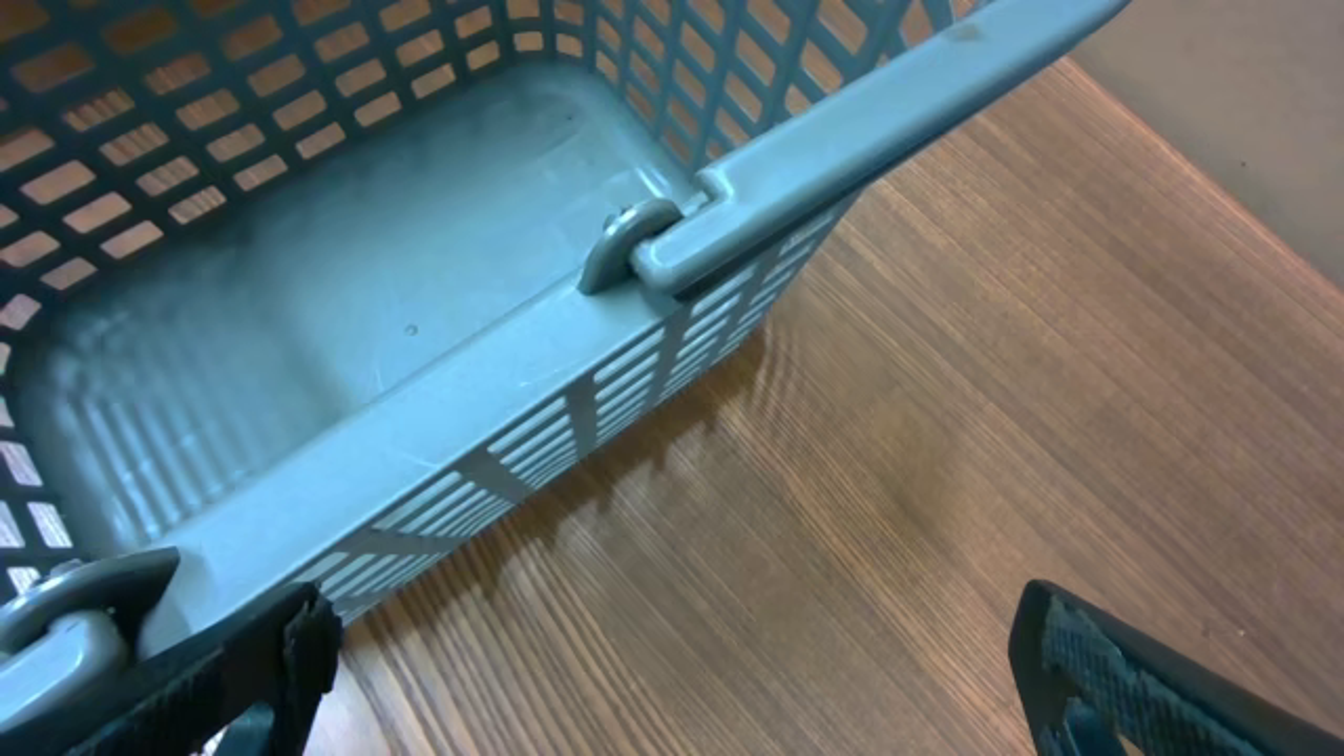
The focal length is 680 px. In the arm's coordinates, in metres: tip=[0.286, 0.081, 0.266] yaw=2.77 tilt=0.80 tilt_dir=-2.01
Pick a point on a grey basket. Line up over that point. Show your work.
Grey basket: at (381, 337)
Spot straight below the gripper: (634, 622)
Error right in the image ~ -0.143 m
Error up in the image ~ 0.146 m
Image right, in the arm's axes = (cos(yaw), sin(yaw)) = (cos(2.77), sin(2.77)) = (-0.932, 0.363)
Image up, in the arm's axes = (-sin(yaw), cos(yaw)) = (-0.363, -0.932)
Move = error right * image right + error up * image up = -0.143 * (-0.932, 0.363) + 0.146 * (-0.363, -0.932) = (0.080, -0.188) m
Goal = tip + move = (0.286, 0.081) + (0.080, -0.188) = (0.366, -0.107) m
Distance to move = sqrt(0.080**2 + (-0.188)**2) = 0.204 m
Lined up before the move (within 0.02 m)? 0.204 >= 0.02, so no
